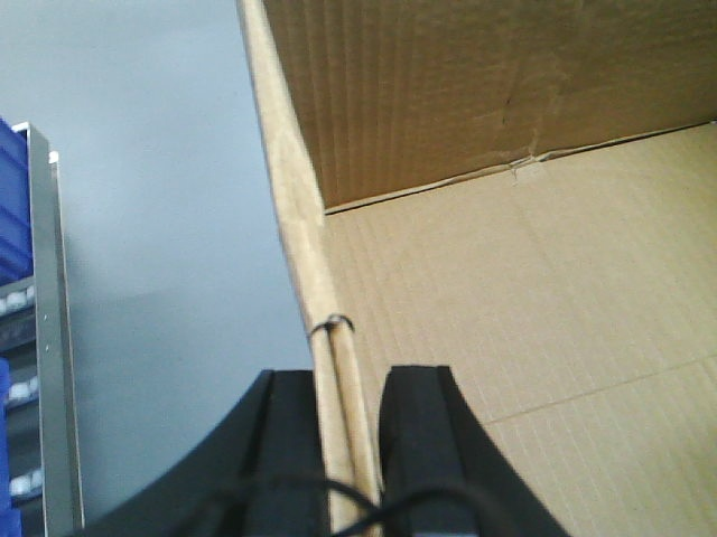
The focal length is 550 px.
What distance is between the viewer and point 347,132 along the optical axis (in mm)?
283

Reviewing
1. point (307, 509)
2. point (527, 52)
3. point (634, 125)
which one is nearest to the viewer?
point (307, 509)

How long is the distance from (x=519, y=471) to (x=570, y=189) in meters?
0.170

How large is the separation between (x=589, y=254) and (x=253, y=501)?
298 millimetres

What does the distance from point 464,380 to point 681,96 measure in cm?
21.2

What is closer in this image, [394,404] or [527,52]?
[394,404]

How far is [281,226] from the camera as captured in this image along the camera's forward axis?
111 mm

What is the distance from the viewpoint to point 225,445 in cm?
8.3

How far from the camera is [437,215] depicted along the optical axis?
1.100 feet

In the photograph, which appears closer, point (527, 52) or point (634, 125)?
point (527, 52)

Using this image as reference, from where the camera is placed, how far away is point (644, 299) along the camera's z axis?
1.029ft

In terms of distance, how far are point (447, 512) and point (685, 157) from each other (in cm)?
35.8

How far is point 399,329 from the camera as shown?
0.303 metres

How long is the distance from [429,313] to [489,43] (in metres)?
0.142

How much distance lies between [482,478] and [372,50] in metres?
0.198

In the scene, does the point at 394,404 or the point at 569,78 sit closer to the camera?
the point at 394,404

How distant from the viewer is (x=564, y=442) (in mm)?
277

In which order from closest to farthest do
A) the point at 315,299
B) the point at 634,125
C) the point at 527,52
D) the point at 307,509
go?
the point at 307,509, the point at 315,299, the point at 527,52, the point at 634,125

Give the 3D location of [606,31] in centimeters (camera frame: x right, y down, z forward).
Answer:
(12.3, -10.0, 26.3)

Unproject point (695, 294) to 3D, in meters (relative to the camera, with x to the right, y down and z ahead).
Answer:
(0.195, 0.027, 0.311)

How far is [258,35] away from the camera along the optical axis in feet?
0.432

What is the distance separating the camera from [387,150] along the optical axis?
0.304m

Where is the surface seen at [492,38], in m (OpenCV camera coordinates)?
(0.066, -0.093, 0.250)
